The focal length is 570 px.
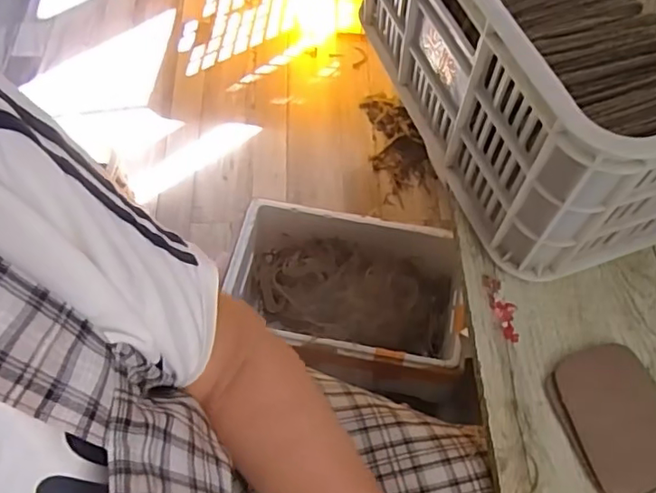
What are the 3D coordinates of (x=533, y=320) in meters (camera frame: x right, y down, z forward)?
(0.188, 0.068, 0.516)

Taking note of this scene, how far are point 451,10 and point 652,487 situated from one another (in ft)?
1.417

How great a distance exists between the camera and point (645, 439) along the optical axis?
453 mm

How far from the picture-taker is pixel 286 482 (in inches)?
13.77

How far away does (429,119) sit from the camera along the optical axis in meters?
0.621

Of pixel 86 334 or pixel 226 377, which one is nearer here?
pixel 86 334

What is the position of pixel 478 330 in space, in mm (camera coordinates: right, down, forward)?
(136, 76, 509)

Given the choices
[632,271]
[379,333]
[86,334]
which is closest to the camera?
[86,334]

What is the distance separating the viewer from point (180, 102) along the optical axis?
154.1cm

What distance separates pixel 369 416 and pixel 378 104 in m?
1.122

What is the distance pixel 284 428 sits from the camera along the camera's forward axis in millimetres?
356

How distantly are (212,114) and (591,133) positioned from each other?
127.2cm

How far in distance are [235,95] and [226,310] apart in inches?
48.86

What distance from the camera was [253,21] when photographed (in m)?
1.767

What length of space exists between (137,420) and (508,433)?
338 millimetres

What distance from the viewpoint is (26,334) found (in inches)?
7.53

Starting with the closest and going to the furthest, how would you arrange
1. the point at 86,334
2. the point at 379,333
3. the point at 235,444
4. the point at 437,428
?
the point at 86,334, the point at 235,444, the point at 437,428, the point at 379,333

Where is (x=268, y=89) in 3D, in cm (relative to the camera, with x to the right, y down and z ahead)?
(-15.6, -40.9, 152.7)

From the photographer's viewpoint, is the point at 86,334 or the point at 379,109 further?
the point at 379,109

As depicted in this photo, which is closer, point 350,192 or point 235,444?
point 235,444

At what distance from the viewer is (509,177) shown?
1.621 feet

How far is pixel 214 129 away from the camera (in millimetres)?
1513

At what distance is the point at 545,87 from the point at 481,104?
105 mm
